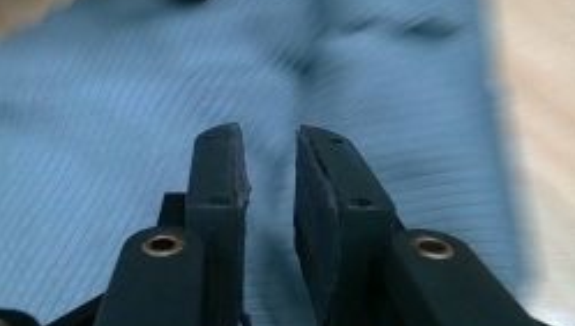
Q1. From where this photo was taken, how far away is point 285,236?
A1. Roughly 0.116 metres from the viewpoint.

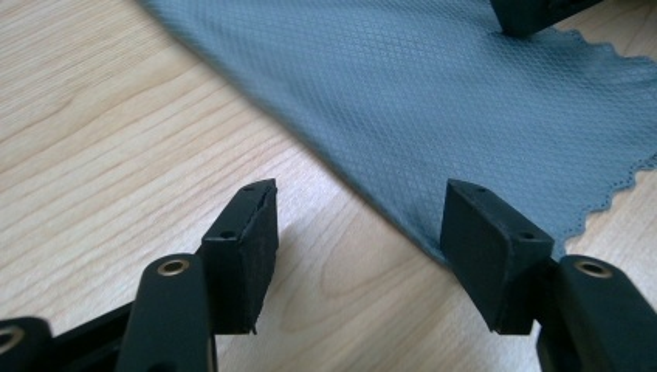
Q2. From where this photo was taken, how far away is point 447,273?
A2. Roughly 0.104 metres from the viewpoint.

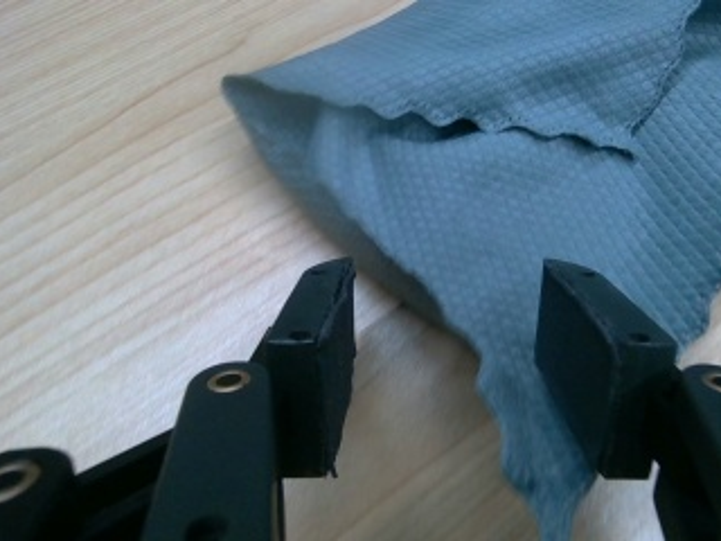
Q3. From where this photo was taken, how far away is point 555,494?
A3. Roughly 0.079 metres from the viewpoint.

